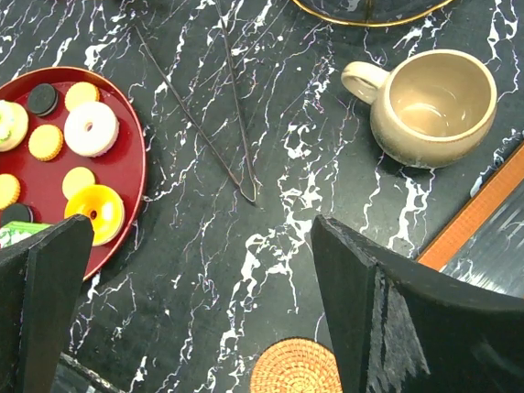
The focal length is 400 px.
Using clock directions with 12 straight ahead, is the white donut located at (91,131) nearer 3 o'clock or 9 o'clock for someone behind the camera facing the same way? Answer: 9 o'clock
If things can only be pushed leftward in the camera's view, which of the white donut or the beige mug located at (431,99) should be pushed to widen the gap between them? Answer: The white donut
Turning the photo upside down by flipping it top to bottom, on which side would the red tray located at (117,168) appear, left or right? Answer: Left
